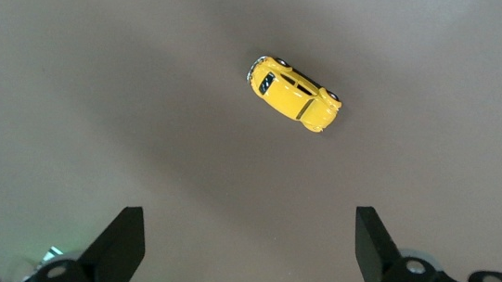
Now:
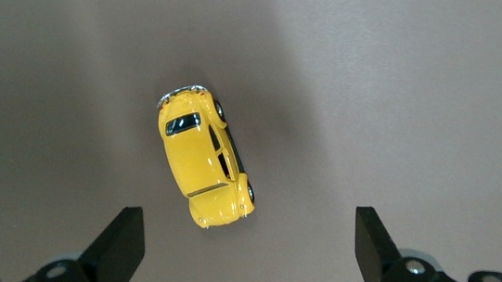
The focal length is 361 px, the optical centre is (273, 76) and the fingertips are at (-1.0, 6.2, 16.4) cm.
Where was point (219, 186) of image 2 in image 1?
[310, 103]
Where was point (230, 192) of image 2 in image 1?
[319, 102]
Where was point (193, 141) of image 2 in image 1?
[278, 88]
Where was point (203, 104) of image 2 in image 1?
[270, 65]
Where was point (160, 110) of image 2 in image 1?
[251, 84]
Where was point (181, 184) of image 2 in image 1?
[289, 114]
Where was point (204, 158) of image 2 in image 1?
[291, 93]
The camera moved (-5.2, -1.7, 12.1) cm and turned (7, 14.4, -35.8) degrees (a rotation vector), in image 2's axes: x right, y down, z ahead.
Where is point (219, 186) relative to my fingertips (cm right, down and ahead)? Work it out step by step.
In image 1: (310, 103)
Lens distortion: small
With the camera's turn undone = (310, 103) rotated by (-7, -14.4, 35.8) degrees = (187, 135)
Shift in y = 135 - 186 = -51 px
Pixels from centre = 135 - 76 = 59 px
Depth = (focal length * move down - pixels from centre * move ahead) / shift = (361 * (-1.7) - 59 * 12.1) / (-51) = (-613.7 - 713.9) / (-51) = -1327.6 / (-51) = 26.0 cm
Right of the camera = (x - centre x) * depth / focal length = (219 - 273) * 26.0 / 361 = -3.9 cm
Down from the camera = (y - centre y) * depth / focal length = (186 - 76) * 26.0 / 361 = 7.9 cm
From the fingertips = (right, down, depth) - fingertips = (-3.9, 7.9, 26.0) - (-1.0, 6.2, 16.4) = (-2.9, 1.7, 9.6) cm
Between the fingers? no
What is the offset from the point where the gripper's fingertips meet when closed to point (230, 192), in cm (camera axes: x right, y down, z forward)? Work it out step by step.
In image 1: (319, 102)
Lens distortion: small
With the camera's turn undone = (319, 102) rotated by (-7, -14.4, 35.8) degrees = (195, 139)
Shift in y = 139 - 192 = -53 px
Pixels from centre = 139 - 76 = 63 px
Depth = (focal length * move down - pixels from centre * move ahead) / shift = (361 * (-1.7) - 63 * 12.1) / (-53) = (-613.7 - 762.3) / (-53) = -1376 / (-53) = 26.0 cm
Right of the camera = (x - centre x) * depth / focal length = (230 - 273) * 26.0 / 361 = -3.1 cm
Down from the camera = (y - centre y) * depth / focal length = (192 - 76) * 26.0 / 361 = 8.4 cm
From the fingertips = (right, down, depth) - fingertips = (-3.1, 8.4, 26.0) - (-1.0, 6.2, 16.4) = (-2.1, 2.2, 9.6) cm
Between the fingers? no
